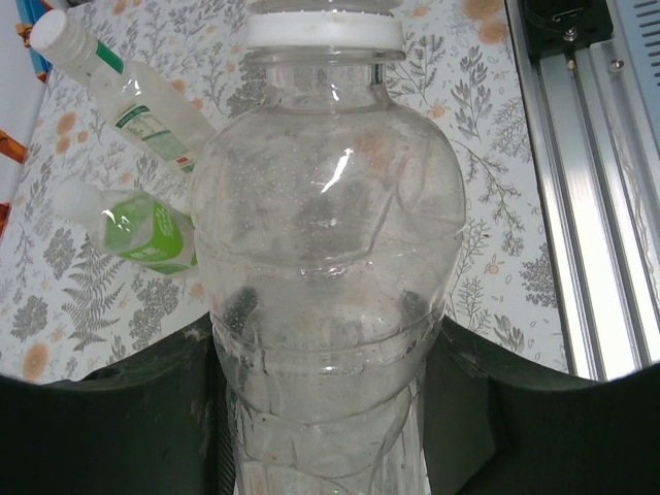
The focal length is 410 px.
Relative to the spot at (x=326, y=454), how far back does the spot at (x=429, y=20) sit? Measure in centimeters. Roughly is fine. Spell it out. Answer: thirty-seven centimetres
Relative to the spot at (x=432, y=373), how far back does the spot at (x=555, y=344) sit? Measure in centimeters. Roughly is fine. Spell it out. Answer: twenty-one centimetres
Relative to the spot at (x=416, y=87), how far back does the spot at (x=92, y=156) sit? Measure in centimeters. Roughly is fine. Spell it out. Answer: fifteen centimetres
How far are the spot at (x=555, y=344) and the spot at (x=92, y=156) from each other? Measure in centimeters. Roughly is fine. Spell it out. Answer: sixty-one centimetres
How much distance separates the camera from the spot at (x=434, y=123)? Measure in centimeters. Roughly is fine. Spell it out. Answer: forty centimetres
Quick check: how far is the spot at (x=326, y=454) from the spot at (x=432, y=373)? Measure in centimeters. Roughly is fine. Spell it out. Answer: four centimetres
